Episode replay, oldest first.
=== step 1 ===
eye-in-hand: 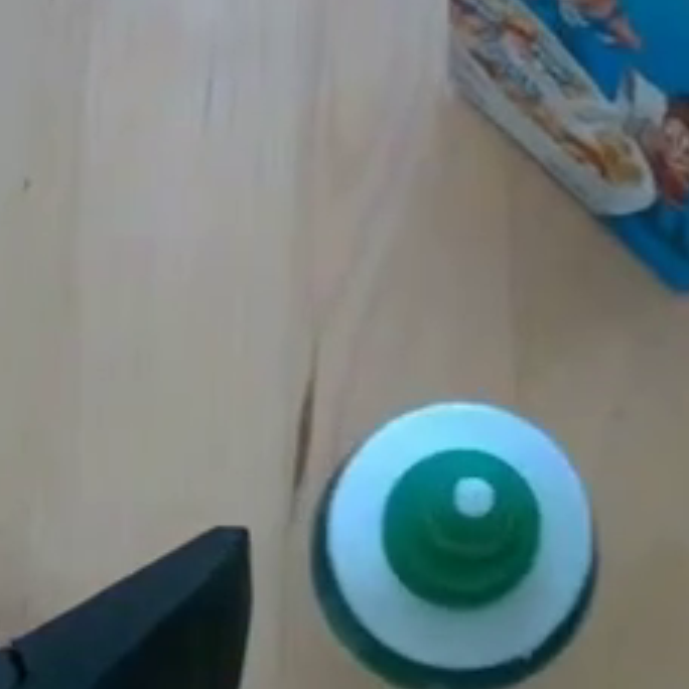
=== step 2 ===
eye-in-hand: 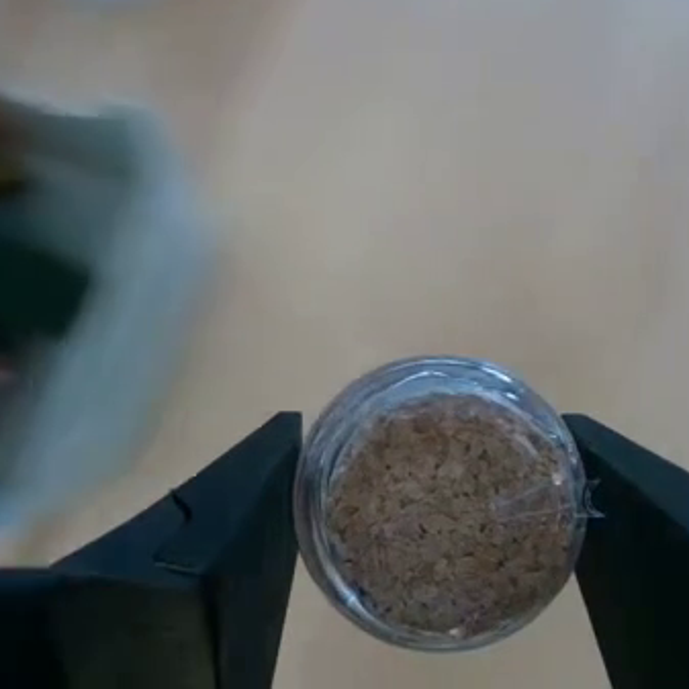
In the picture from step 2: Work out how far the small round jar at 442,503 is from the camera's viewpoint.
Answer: 0.084 metres
